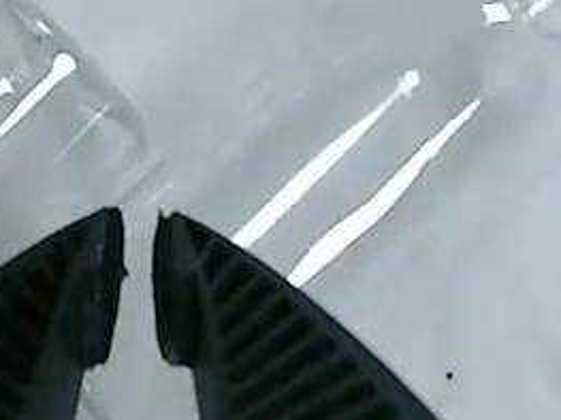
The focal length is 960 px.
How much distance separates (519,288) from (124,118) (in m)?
0.09

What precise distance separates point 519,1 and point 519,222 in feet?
0.16

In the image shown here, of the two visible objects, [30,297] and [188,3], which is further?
[188,3]

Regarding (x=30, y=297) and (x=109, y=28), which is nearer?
(x=30, y=297)

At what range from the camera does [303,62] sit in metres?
0.21

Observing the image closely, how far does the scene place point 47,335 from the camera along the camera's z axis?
0.367 ft

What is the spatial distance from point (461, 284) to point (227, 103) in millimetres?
61

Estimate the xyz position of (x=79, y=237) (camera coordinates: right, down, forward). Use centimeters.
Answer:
(-2.8, 0.4, 13.1)

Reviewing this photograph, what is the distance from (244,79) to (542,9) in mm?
68

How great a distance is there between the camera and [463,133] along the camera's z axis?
20.9 centimetres

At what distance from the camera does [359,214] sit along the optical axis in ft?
0.66

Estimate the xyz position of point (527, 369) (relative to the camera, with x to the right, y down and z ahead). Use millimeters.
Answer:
(50, 32, 204)

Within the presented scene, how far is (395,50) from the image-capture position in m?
0.21

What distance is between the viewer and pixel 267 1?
0.21 m

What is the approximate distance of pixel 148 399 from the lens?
0.19m

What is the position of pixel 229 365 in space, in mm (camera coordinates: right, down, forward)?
(-6, 17, 109)

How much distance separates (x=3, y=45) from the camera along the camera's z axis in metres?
0.20

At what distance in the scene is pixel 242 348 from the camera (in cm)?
11.1

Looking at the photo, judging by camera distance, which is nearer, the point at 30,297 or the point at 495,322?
the point at 30,297

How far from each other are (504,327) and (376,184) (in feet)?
0.13
